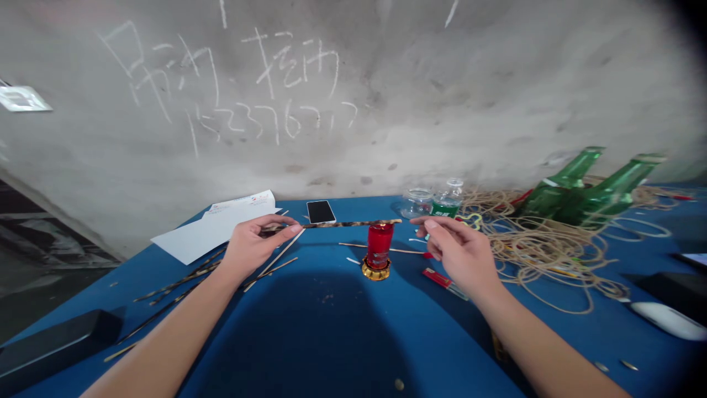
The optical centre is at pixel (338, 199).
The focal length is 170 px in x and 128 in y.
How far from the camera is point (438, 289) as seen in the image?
12.33 inches

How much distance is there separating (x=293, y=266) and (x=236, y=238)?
173 mm

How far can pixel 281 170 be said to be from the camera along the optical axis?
25.52 inches

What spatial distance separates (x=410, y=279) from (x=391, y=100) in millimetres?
617

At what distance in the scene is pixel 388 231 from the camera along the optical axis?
26.2cm

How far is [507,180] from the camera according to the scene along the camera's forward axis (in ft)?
2.270

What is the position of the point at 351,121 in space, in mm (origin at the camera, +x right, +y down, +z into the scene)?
(41, -325, 545)

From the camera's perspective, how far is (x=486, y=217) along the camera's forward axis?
1.707ft

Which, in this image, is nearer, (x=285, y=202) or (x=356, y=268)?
(x=356, y=268)

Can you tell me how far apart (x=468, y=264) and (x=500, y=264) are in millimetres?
262

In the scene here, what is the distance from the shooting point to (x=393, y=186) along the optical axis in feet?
2.303

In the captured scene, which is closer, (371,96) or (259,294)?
(259,294)

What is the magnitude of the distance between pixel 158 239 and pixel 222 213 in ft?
0.577

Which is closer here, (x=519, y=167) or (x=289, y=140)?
(x=289, y=140)

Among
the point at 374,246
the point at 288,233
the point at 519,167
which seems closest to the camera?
the point at 288,233

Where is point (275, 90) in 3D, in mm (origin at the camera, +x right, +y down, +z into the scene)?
(-176, -399, 482)

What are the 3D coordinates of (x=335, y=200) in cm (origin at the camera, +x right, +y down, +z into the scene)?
(-1.4, 1.1, 66.4)

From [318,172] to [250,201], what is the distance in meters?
0.307

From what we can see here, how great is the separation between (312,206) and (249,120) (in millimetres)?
409

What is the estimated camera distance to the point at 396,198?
2.214 ft

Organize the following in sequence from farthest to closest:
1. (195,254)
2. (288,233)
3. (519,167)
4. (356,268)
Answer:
(519,167) → (195,254) → (356,268) → (288,233)

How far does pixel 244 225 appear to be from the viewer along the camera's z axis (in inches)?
10.16

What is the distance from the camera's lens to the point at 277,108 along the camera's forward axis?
1.677ft
